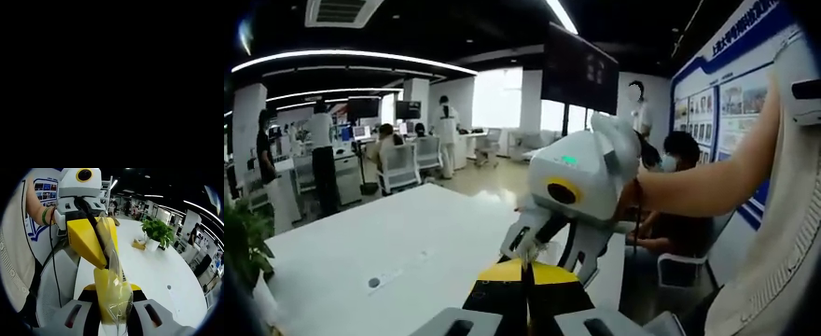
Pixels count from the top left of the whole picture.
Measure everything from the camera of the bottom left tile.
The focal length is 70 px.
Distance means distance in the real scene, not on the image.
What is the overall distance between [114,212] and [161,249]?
16.540 ft

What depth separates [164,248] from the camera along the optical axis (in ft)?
2.394

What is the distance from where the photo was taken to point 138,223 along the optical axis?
1.548 meters

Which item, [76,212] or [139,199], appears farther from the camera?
[139,199]

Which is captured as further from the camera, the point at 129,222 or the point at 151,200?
the point at 151,200

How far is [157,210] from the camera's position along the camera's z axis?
4.465 m

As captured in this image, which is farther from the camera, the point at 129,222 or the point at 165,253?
the point at 129,222

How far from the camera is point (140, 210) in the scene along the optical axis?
4.856m

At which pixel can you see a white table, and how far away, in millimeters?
(157, 273), 464 millimeters

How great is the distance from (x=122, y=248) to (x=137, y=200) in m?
5.970

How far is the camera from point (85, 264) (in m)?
0.476

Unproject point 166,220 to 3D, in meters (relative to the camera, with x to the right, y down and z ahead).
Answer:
(4.305, -2.451, 4.308)

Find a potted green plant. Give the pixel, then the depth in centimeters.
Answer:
(157, 231), 52.8 centimeters

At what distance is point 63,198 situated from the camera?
7.3cm

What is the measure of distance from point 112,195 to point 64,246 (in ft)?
17.444

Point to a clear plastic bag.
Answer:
(113, 283)

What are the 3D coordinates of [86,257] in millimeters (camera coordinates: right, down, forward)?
(-22, 5, 59)

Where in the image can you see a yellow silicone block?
(105, 287)

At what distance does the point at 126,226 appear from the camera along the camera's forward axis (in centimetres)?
119.3

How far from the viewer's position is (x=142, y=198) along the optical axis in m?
4.442

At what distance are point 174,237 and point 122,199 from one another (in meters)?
4.644
